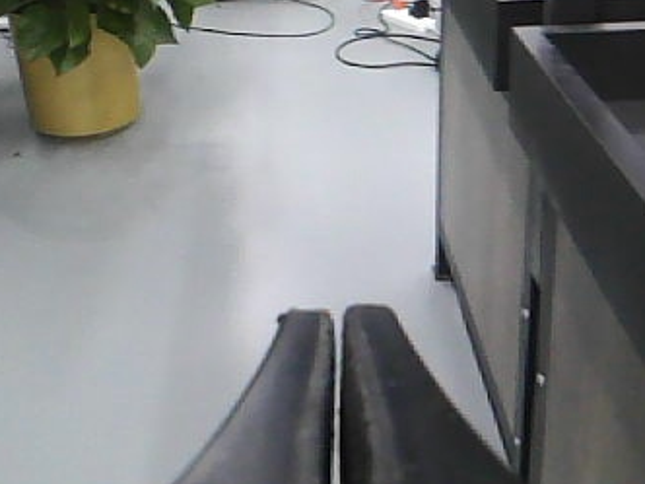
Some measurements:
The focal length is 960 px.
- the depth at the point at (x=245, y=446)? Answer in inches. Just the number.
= 3.4
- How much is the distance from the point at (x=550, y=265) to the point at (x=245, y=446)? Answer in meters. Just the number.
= 0.952
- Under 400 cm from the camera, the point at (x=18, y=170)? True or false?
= true
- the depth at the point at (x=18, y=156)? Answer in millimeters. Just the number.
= 2445
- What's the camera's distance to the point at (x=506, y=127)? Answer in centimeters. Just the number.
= 120.3
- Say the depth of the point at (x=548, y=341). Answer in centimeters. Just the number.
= 103.5
